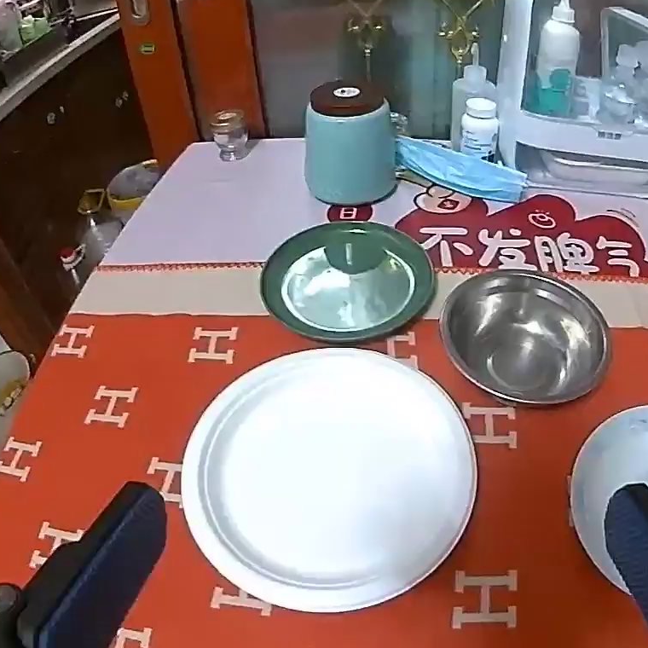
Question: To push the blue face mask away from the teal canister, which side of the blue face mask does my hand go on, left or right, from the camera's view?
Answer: Left.

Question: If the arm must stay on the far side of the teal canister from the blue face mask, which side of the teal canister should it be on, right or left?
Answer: Left.

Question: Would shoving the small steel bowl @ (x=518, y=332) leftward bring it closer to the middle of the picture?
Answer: Yes.

